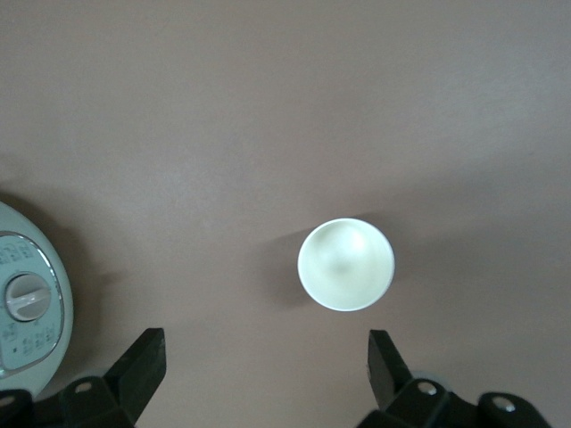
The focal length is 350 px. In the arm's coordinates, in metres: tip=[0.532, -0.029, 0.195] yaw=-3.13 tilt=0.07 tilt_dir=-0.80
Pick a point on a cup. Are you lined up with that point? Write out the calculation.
Cup: pixel (347, 264)
Spot straight below the gripper: (288, 269)
Offset right in the picture ≈ 0.062 m
Offset up in the picture ≈ 0.005 m
Picture right, in the arm's axes = (cos(yaw), sin(yaw)) = (cos(-3.13), sin(-3.13)) = (-1.000, -0.012)
Picture up, in the arm's axes = (-sin(yaw), cos(yaw)) = (0.012, -1.000)
Move = offset right × picture right + offset up × picture up = 0.062 × (-1.000, -0.012) + 0.005 × (0.012, -1.000) = (-0.062, -0.006) m
New position = tip + move = (0.532, -0.029) + (-0.062, -0.006) = (0.470, -0.035) m
Distance to move = √((-0.062)² + (-0.006)²) = 0.062 m
Lined up (within 0.02 m)? 0.062 ≥ 0.02, so no
